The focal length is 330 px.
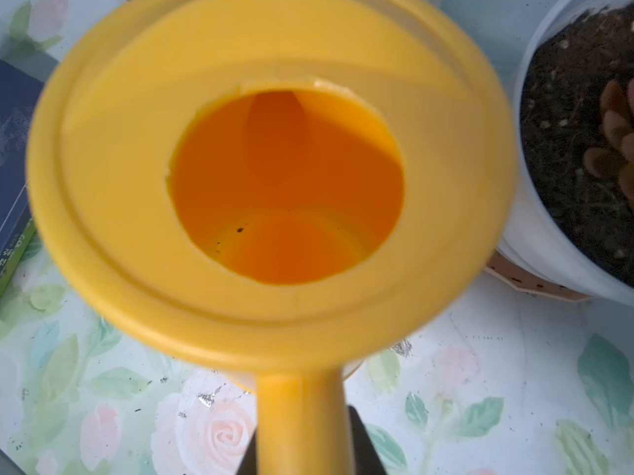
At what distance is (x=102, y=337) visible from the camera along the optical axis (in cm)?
25.1

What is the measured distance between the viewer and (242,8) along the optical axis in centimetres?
6.7

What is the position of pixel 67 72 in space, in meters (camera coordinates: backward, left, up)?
(-0.061, 0.048, 0.030)

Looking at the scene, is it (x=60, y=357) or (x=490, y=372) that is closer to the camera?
(x=490, y=372)

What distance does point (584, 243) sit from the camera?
0.141 metres

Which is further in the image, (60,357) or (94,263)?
(60,357)

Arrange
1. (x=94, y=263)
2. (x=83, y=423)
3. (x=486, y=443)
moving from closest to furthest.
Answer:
(x=94, y=263) < (x=486, y=443) < (x=83, y=423)

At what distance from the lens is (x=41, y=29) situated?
0.287 m

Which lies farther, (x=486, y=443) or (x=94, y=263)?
(x=486, y=443)

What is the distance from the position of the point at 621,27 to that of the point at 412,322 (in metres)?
0.181

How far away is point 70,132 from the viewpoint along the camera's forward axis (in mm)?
58

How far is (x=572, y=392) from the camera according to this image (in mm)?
225

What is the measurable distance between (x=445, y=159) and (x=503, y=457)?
0.235m

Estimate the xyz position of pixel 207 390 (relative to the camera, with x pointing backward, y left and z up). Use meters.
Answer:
(-0.241, 0.080, -0.104)

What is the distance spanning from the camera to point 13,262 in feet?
0.821

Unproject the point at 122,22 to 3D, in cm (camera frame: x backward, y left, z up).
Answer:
(-6.4, 3.9, 4.1)

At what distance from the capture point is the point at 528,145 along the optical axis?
0.148m

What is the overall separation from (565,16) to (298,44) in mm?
140

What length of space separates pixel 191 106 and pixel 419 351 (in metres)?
0.218

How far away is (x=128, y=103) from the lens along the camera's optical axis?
6.0 centimetres

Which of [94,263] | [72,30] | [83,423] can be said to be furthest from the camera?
[72,30]

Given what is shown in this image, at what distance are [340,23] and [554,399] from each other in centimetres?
25.6

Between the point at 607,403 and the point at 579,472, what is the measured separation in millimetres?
44
